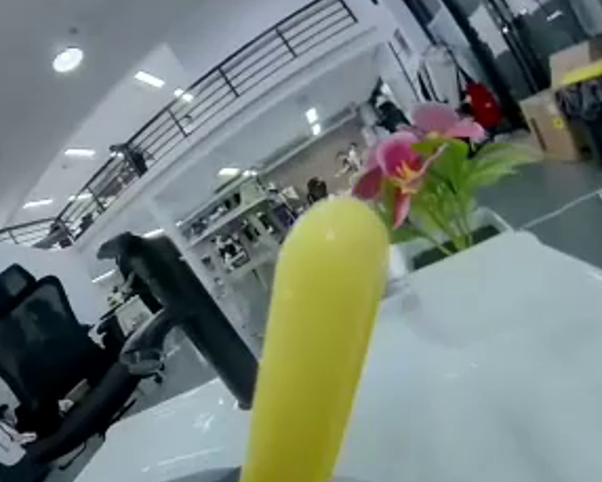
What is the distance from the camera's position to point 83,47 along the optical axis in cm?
412.0

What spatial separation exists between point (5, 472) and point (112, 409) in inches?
68.00

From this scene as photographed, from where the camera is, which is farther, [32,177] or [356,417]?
[32,177]

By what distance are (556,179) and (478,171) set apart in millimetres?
2259

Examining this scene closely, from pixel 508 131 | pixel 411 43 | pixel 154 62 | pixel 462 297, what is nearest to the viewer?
pixel 462 297

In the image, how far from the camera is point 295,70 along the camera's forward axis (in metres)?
5.529

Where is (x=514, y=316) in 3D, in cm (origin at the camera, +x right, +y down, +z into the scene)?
(13.8, 4.2, 18.1)

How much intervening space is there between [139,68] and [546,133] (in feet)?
19.629

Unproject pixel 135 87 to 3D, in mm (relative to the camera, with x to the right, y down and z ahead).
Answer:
(-2860, -2880, 5233)

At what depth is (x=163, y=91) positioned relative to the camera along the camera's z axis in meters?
5.473

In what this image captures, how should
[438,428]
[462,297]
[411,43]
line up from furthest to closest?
1. [411,43]
2. [462,297]
3. [438,428]

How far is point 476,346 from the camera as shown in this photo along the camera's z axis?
19.2cm

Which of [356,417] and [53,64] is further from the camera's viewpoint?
[53,64]

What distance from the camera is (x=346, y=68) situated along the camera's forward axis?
18.093 feet

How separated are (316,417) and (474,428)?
0.136 meters

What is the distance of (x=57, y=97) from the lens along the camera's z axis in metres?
4.435

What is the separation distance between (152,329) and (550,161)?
2889mm

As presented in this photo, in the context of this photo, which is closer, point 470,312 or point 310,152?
point 470,312

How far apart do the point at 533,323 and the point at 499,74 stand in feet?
14.424

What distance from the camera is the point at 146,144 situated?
5701 millimetres

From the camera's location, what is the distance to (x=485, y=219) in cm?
20.7

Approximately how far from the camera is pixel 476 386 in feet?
0.539

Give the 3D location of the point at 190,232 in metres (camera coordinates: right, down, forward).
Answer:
(-2.109, -0.209, 5.949)
